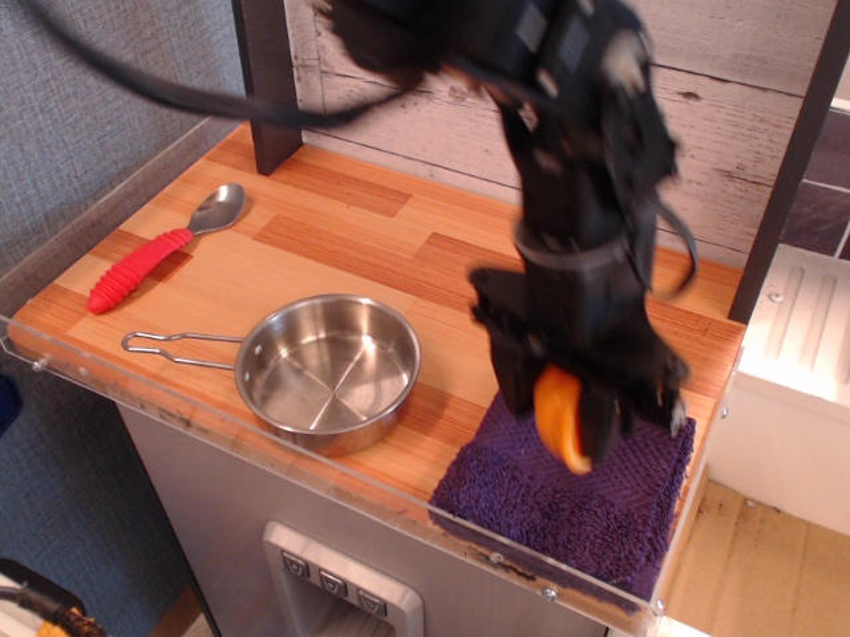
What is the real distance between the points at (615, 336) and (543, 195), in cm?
6.8
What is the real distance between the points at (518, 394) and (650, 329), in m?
0.072
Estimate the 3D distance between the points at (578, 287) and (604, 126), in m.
0.067
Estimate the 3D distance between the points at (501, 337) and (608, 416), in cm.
5.5
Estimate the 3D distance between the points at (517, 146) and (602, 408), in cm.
10.5
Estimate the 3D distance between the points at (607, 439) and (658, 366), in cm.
4.4
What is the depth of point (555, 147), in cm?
26.1
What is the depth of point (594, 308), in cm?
29.6
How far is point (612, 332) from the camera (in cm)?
30.7
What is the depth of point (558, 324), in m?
0.305
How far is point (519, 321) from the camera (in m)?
0.336
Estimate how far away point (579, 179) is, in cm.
25.4
